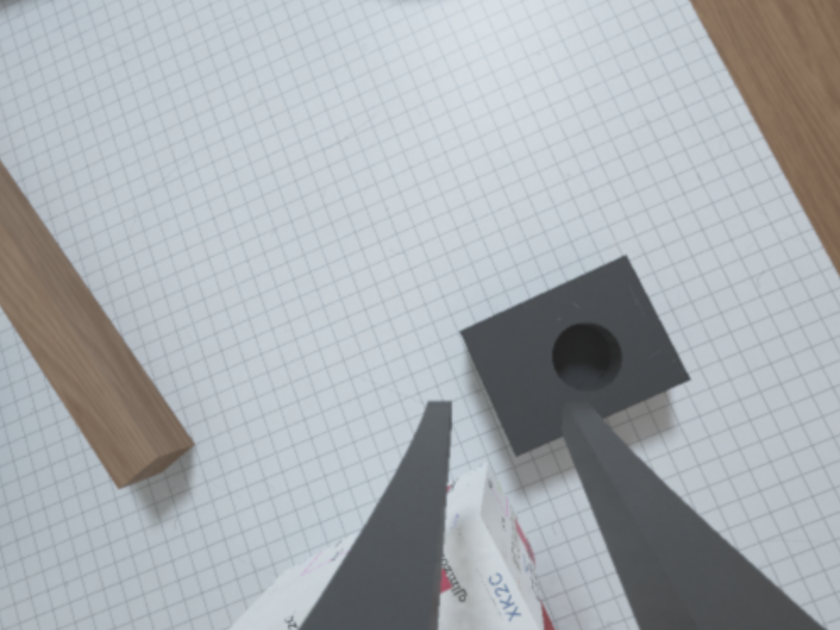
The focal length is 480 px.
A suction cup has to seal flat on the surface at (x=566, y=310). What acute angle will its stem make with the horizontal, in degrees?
90 degrees.
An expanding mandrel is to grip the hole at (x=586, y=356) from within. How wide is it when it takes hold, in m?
0.026 m.
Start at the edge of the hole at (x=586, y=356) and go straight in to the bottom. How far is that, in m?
0.021 m.
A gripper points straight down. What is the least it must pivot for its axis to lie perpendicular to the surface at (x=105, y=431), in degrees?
0 degrees.
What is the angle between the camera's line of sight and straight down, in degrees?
11 degrees.
